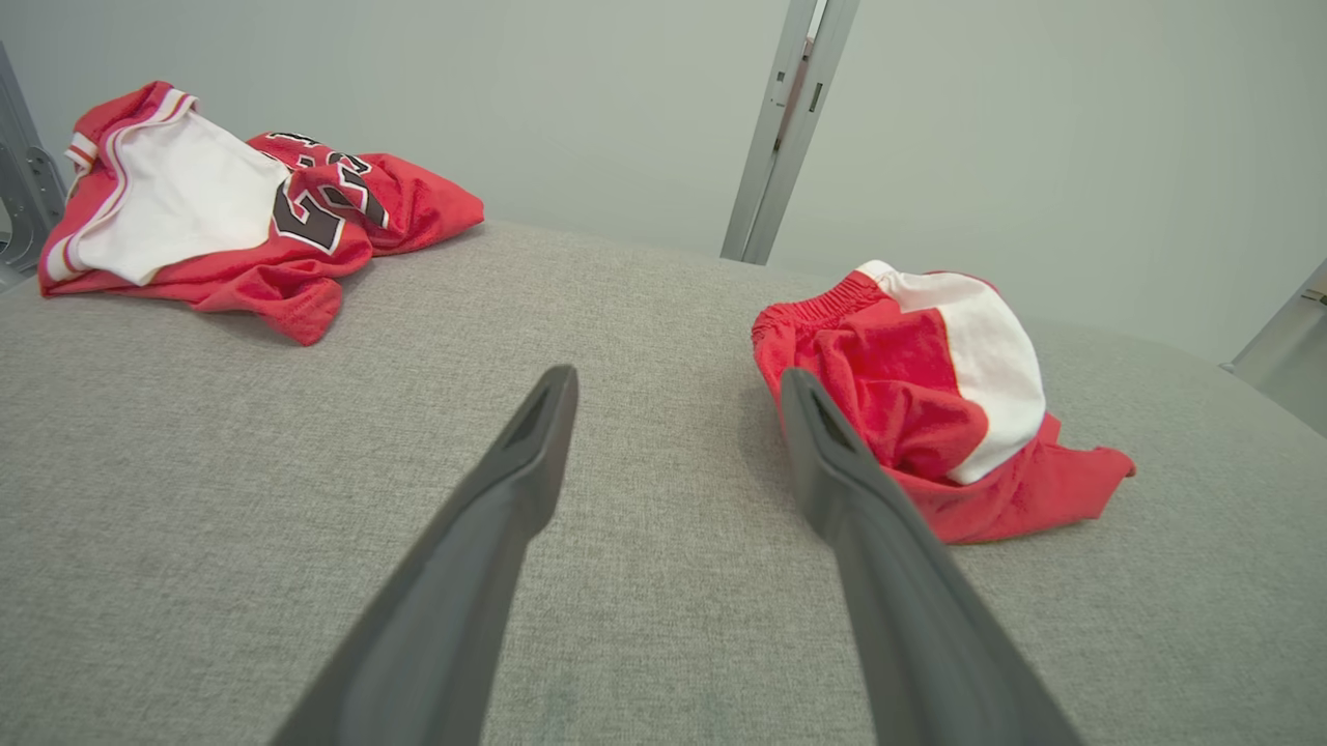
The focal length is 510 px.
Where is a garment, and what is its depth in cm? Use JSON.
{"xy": [911, 414], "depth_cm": 19.1}
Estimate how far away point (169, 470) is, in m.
0.185
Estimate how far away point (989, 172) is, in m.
0.708
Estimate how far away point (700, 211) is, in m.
0.734
